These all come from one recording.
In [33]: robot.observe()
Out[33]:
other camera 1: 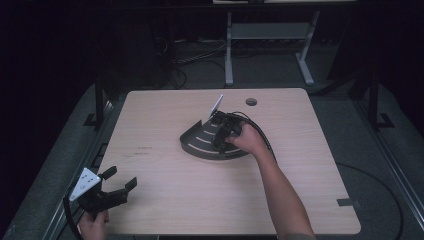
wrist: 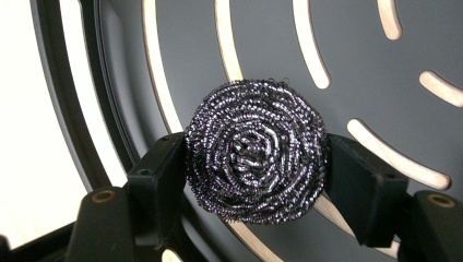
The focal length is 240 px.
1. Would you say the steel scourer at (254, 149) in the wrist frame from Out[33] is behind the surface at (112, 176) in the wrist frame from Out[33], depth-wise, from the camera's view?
no
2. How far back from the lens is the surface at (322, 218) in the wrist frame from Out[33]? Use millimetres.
125 mm
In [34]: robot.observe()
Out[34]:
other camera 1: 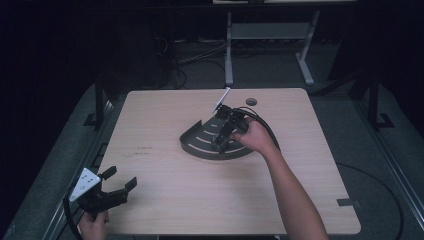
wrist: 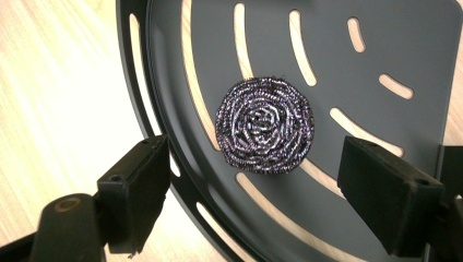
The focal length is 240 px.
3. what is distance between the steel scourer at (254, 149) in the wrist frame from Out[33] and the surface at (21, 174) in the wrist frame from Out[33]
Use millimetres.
155 mm
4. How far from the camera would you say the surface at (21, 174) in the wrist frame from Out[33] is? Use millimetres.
145 mm
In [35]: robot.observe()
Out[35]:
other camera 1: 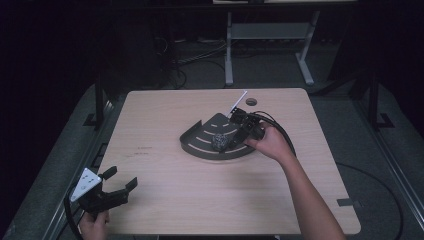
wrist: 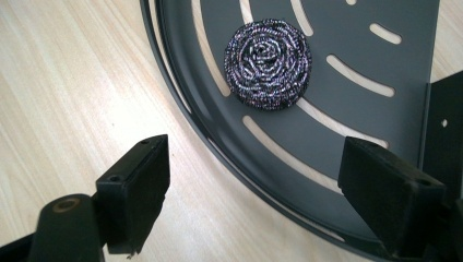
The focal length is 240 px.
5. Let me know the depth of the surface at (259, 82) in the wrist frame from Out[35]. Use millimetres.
149 mm
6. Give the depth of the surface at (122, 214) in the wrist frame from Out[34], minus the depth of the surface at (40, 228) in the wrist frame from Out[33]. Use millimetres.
-80 mm
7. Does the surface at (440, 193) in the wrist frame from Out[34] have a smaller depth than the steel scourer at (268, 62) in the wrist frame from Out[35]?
yes
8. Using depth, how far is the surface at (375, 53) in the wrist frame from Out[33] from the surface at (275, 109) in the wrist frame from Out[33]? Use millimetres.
80 mm
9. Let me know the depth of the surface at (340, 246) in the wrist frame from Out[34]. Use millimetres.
163 mm
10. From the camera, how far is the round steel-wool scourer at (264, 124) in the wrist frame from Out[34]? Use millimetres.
132 mm
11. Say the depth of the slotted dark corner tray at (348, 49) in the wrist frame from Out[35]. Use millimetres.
183 mm
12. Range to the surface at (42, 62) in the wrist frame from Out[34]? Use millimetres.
190 mm
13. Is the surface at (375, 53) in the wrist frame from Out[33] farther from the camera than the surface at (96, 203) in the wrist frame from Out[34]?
yes
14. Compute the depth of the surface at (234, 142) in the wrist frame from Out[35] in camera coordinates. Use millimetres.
186 mm
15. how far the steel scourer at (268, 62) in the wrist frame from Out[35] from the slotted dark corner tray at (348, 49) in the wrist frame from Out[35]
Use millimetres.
79 mm
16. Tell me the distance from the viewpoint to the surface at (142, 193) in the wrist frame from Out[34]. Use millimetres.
72 mm
